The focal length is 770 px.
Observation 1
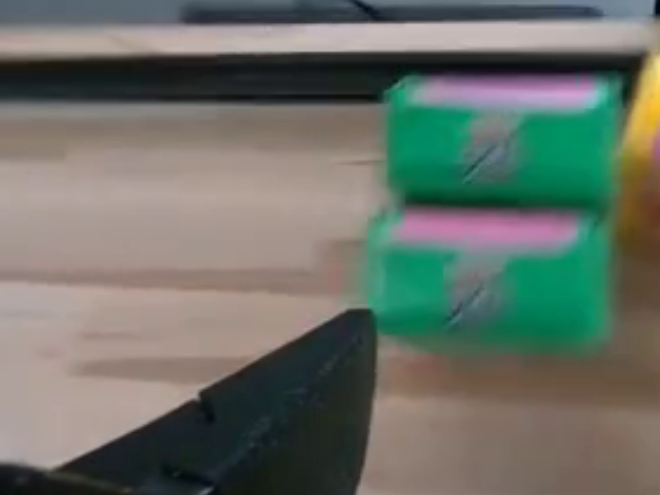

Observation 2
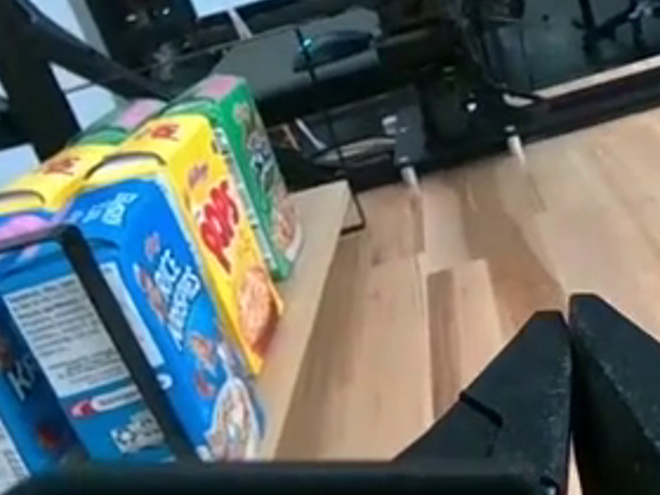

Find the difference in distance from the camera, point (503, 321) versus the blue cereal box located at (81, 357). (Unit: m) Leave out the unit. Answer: 0.175
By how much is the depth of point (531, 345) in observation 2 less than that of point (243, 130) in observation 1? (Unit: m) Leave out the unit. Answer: 0.321
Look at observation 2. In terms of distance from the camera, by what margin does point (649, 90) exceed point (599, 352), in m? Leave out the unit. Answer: 0.643
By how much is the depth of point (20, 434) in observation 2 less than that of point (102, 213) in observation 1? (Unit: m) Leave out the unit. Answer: 0.119
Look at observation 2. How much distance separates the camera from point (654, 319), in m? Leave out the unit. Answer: 0.405
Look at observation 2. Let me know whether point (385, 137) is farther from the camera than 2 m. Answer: No.
